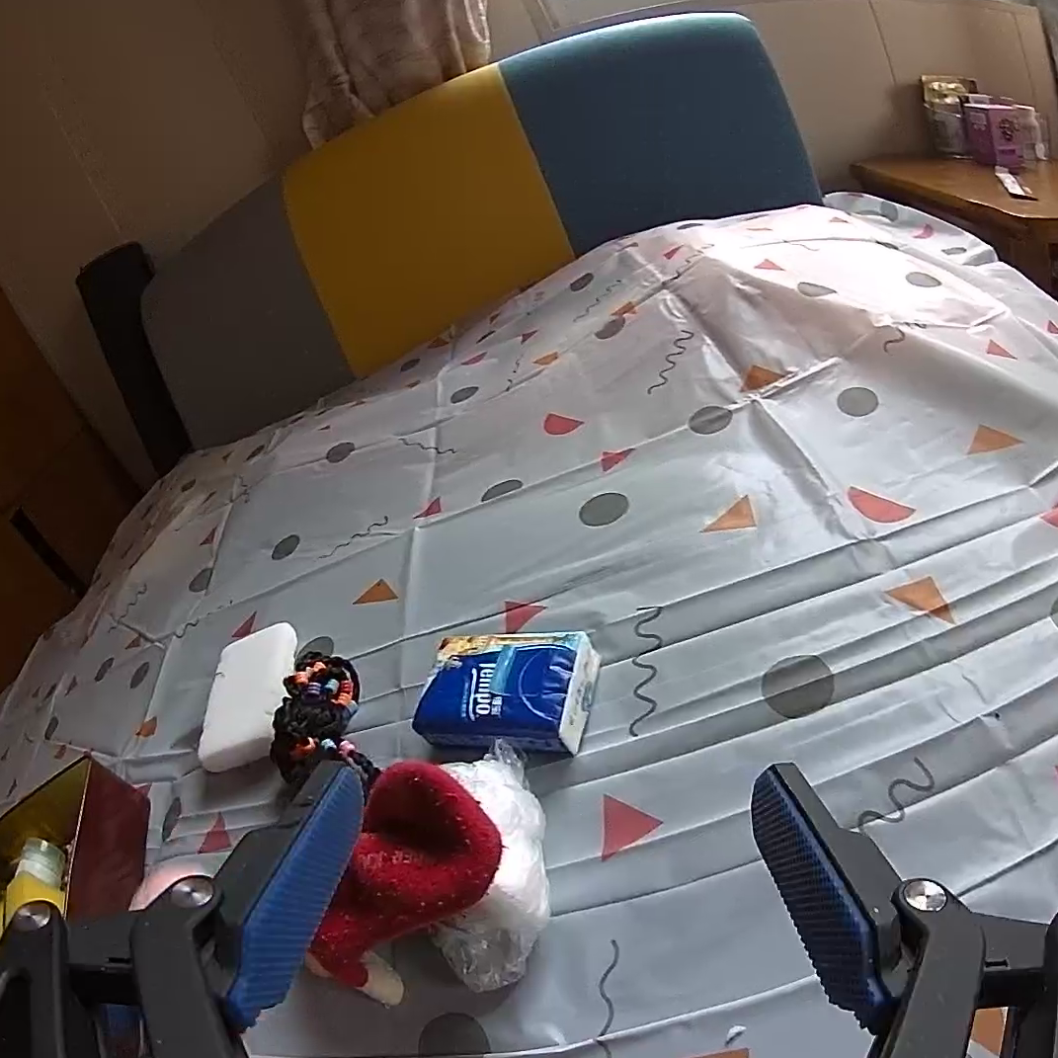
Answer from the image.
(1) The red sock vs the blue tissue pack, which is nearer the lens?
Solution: red sock
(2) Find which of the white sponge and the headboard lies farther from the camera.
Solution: headboard
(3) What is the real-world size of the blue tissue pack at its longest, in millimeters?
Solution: 77
